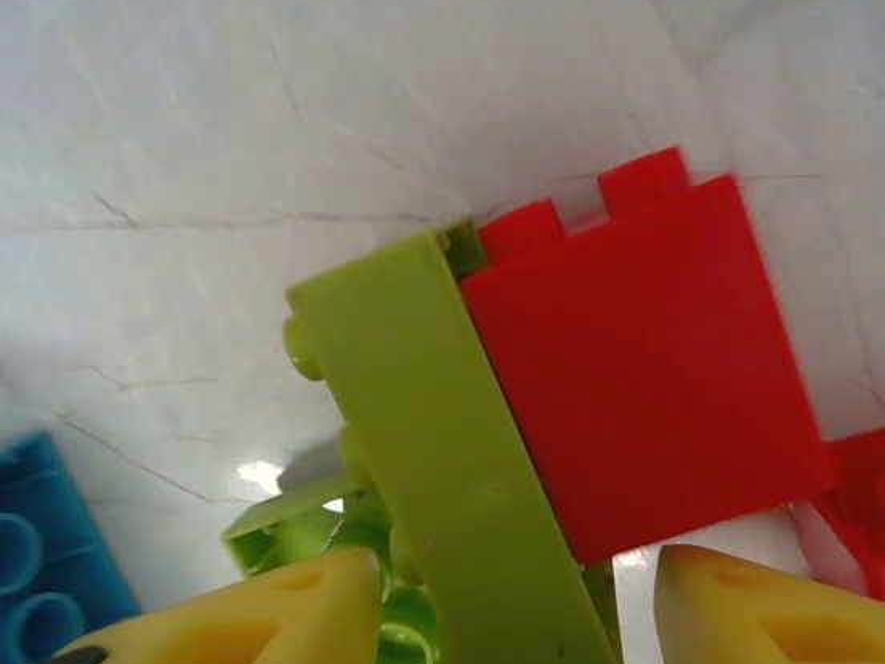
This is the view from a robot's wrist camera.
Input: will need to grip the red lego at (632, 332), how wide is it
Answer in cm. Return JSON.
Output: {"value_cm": 3.1}
